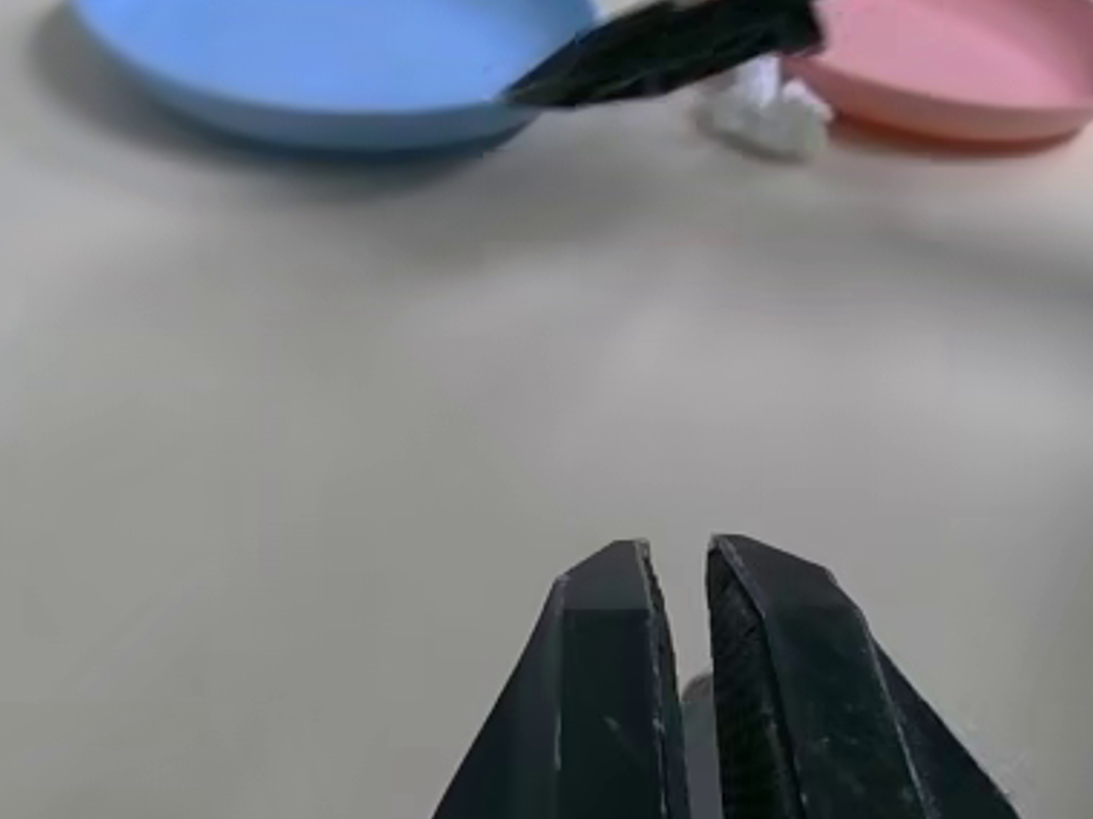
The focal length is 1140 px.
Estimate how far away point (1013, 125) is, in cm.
42.1
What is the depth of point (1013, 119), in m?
0.418
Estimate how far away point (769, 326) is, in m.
0.340
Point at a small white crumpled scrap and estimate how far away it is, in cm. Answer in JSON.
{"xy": [763, 119], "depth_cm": 40.1}
